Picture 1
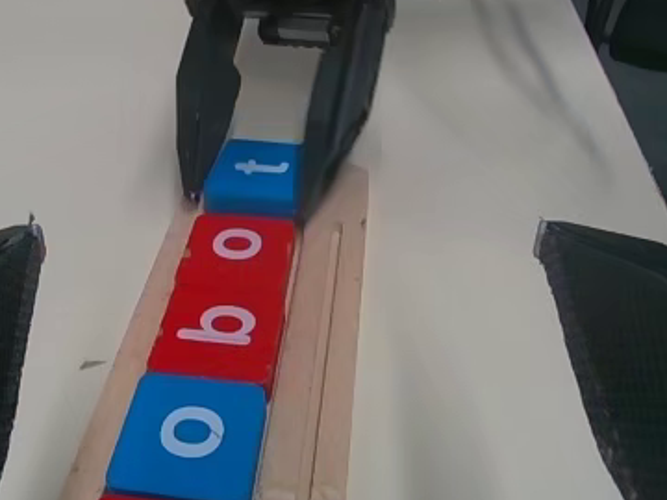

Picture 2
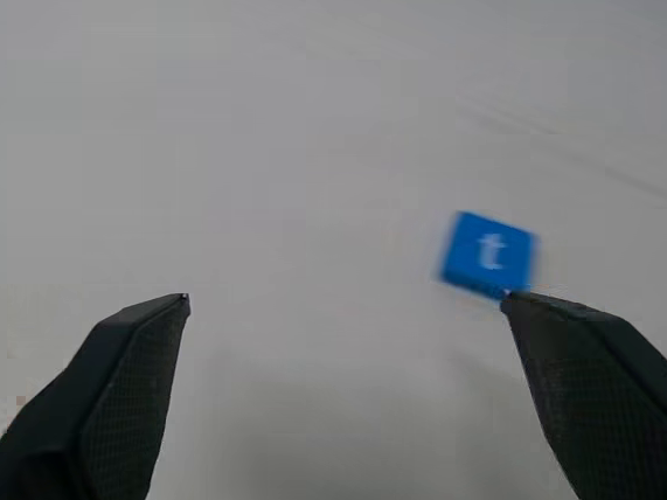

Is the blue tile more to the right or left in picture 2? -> right
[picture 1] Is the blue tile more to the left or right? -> left
